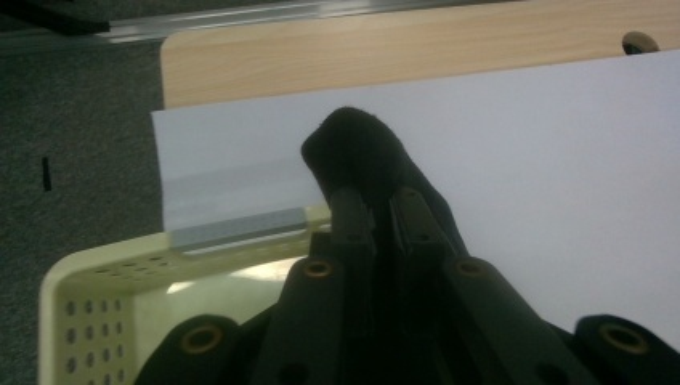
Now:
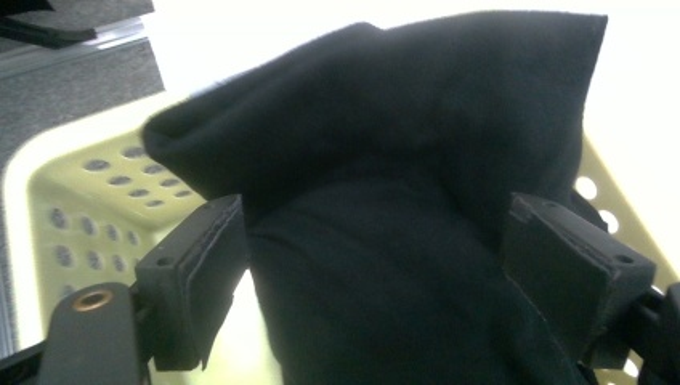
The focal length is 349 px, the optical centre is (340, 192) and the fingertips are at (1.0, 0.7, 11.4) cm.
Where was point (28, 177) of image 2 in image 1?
[55, 285]
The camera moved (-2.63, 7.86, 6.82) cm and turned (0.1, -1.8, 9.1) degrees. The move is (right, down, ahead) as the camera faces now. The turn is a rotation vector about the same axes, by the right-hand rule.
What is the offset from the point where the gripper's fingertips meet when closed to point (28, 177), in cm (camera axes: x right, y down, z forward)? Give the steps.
Match in image 1: (55, 285)
Lens distortion: small
With the camera's turn undone = (55, 285) rotated by (-0.1, 1.8, -9.1) degrees = (90, 325)
Parallax in y = 325 - 177 = 148 px
Pixels from centre = 325 - 192 = 133 px
Depth = (focal length × move down - pixels from centre × move ahead) / parallax = (349 × 7.86 - 133 × 6.82) / 148 = (2743.14 - 907.06) / 148 = 1836.08 / 148 = 12.4 cm
Right of the camera = (x - centre x) × depth / focal length = (28 - 340) × 12.4 / 349 = -11.1 cm
Down from the camera = (y - centre y) × depth / focal length = (177 - 192) × 12.4 / 349 = -0.5 cm
Offset = (right, down, depth) - fingertips = (-11.1, -0.5, 12.4) - (1.0, 0.7, 11.4) = (-12.1, -1.2, 1.0) cm
Is that point where the fingertips would close? no
